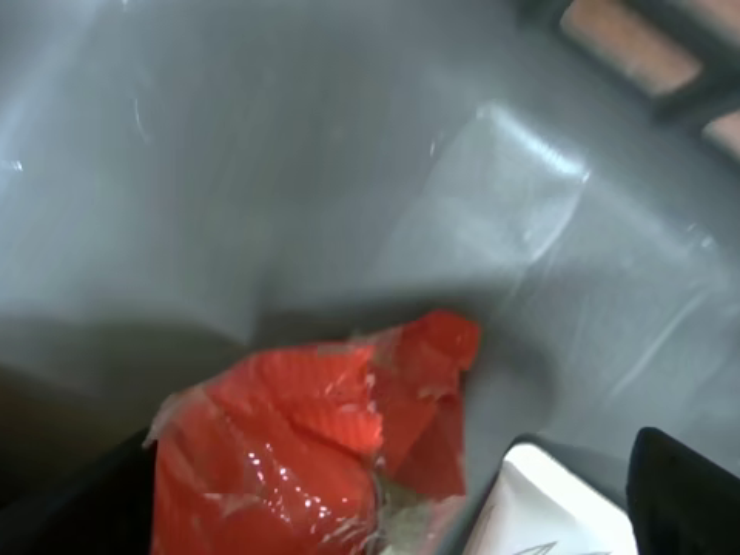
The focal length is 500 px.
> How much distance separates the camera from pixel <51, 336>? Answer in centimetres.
13.0 centimetres.
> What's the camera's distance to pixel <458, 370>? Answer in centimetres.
12.2 centimetres.
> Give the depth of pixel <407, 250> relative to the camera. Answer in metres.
0.120 metres.
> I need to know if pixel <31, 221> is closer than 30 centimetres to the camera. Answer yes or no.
Yes.
